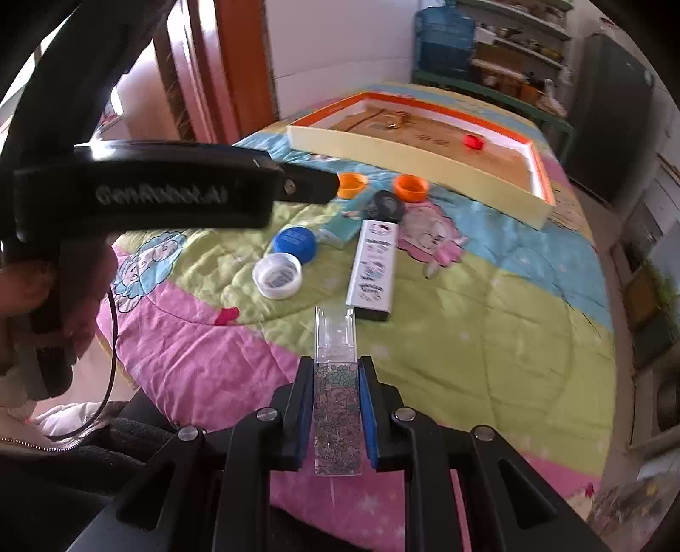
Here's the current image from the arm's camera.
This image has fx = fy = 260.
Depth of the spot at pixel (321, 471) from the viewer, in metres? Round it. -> The spot at pixel (321, 471) sits about 0.09 m away.
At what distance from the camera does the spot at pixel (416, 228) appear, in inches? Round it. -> 8 in.
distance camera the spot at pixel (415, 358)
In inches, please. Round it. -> Somewhere near 5 in.
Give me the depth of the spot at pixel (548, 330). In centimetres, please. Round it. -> Roughly 14 cm from the viewpoint.
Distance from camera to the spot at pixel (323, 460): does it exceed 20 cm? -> No.
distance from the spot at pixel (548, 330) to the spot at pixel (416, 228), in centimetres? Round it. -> Close to 13 cm.
